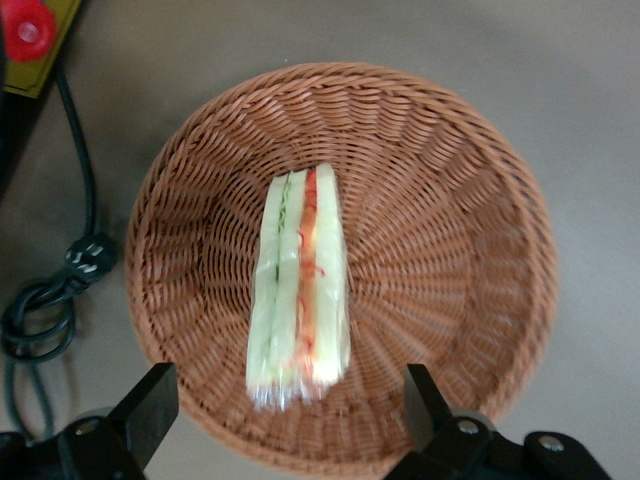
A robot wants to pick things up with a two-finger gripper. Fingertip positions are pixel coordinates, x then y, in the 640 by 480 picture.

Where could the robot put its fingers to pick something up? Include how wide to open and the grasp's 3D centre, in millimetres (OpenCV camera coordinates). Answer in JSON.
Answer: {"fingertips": [[239, 338], [362, 326]], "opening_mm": 74, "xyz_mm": [-13, 51, 226]}

